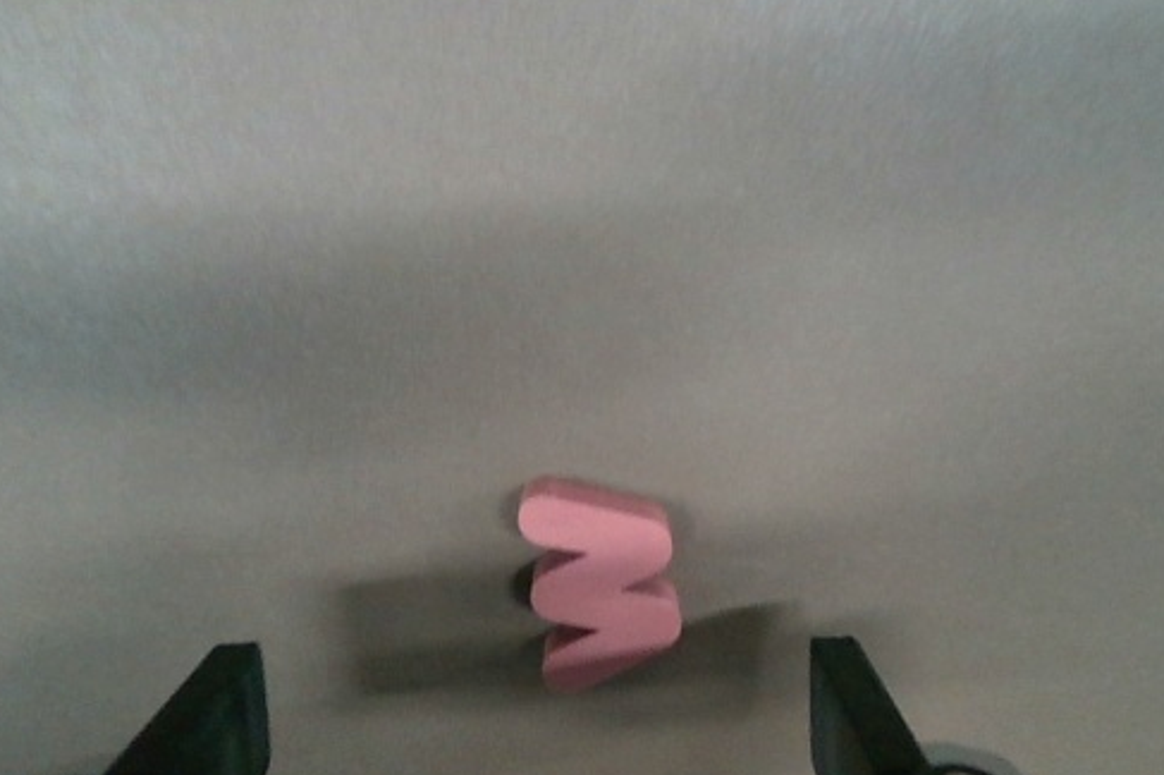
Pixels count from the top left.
Based on the photo, the length of the pink letter is estimated at 3.3 centimeters.
The real-world width of the pink letter is close to 2.2 centimeters.
Judging by eye, the pink letter is 15.2 centimeters from the camera.
